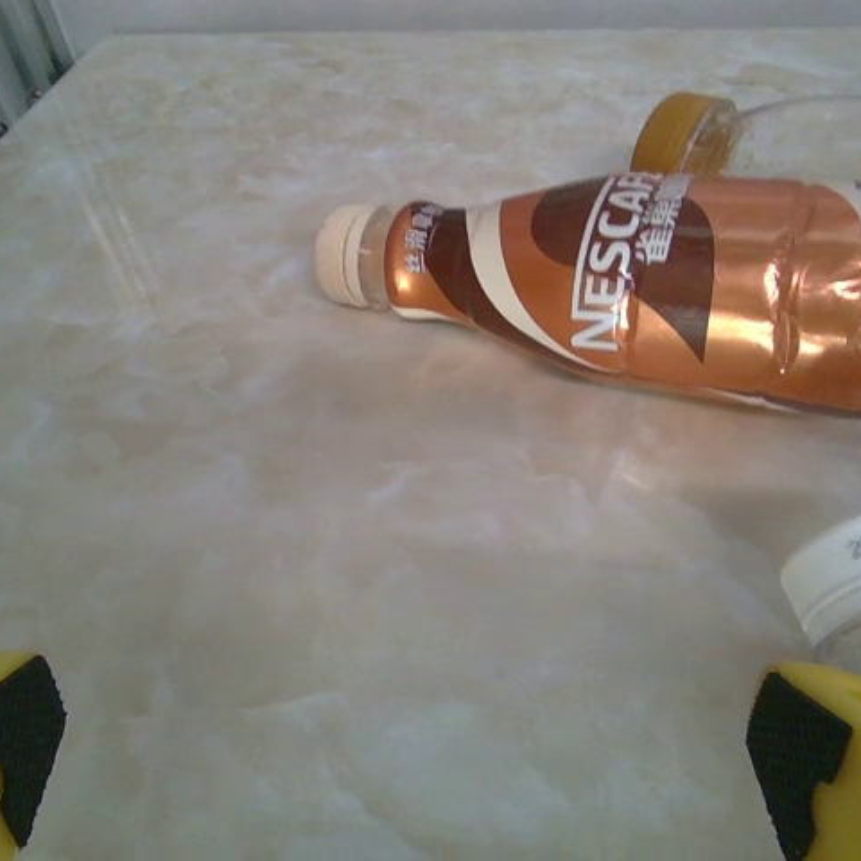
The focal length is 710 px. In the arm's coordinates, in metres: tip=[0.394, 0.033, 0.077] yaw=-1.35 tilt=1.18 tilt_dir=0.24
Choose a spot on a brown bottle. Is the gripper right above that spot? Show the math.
Brown bottle: pixel (677, 289)
Going straight down, the gripper lands at: (412, 817)
Gap right in the picture ≈ 0.063 m
Gap up in the picture ≈ 0.098 m
Picture right, in the arm's axes = (cos(yaw), sin(yaw)) = (cos(-1.35), sin(-1.35)) = (0.219, -0.976)
Picture up, in the arm's axes = (-sin(yaw), cos(yaw)) = (0.976, 0.219)
Move = gap right · picture right + gap up · picture up = 0.063 · (0.219, -0.976) + 0.098 · (0.976, 0.219) = (0.109, -0.040) m
Target = tip + move = (0.394, 0.033) + (0.109, -0.040) = (0.503, -0.007) m
Length of the move = √(0.109² + (-0.040)²) = 0.116 m
Lined up (within 0.02 m)? 0.116 ≥ 0.02, so no
